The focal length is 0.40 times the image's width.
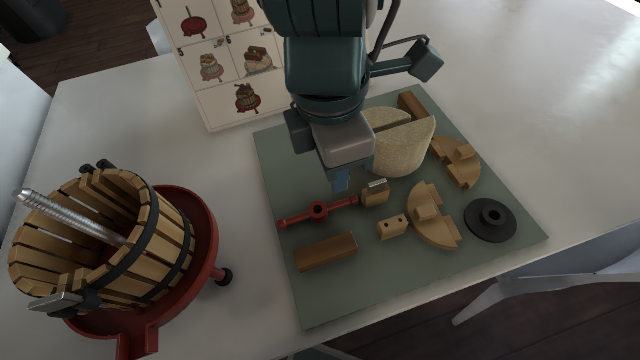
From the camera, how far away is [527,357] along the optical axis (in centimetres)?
95.9

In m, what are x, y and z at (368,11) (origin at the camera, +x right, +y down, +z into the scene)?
(0.028, -0.097, 0.155)

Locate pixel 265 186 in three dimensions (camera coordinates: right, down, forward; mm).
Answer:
(-111, 13, 548)

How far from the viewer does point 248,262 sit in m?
0.467

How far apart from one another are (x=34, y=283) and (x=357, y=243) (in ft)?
1.334

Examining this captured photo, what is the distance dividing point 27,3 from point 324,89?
3642 mm

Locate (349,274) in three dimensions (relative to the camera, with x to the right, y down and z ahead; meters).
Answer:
(0.047, 0.151, 0.433)

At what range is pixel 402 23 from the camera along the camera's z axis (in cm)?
82.3

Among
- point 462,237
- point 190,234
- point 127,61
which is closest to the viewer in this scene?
point 190,234

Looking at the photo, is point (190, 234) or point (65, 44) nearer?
point (190, 234)

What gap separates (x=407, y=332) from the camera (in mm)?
1032

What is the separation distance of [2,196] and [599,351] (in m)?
1.790

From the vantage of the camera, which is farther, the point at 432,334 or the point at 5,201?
the point at 432,334

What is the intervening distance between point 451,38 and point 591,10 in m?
0.416

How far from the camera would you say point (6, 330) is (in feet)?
1.449

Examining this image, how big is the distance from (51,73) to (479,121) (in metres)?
3.135

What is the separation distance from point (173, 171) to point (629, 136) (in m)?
0.938

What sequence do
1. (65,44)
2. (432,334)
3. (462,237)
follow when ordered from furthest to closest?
1. (65,44)
2. (432,334)
3. (462,237)

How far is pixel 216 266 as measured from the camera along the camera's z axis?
1.536 ft

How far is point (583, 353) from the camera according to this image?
0.951 meters

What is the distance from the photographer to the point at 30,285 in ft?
0.933

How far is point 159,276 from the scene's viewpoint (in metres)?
0.356

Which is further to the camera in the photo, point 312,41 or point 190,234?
point 190,234
